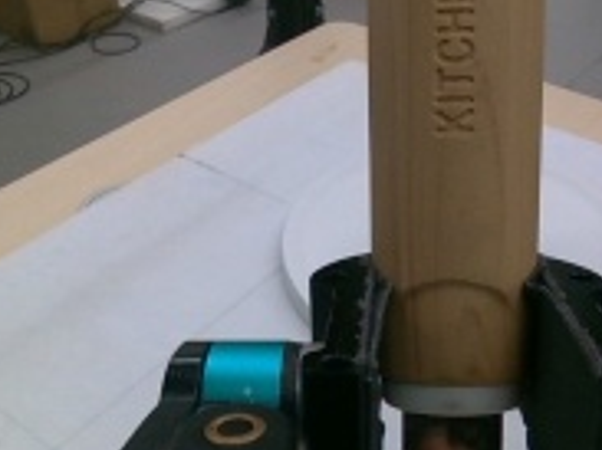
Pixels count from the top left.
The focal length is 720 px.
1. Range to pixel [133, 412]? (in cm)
33.3 cm.
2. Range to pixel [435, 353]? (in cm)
9.5 cm.
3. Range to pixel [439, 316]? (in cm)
9.4 cm.
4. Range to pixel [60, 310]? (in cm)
39.0 cm.
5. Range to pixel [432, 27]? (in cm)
9.1 cm.
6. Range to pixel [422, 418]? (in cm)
9.6 cm.
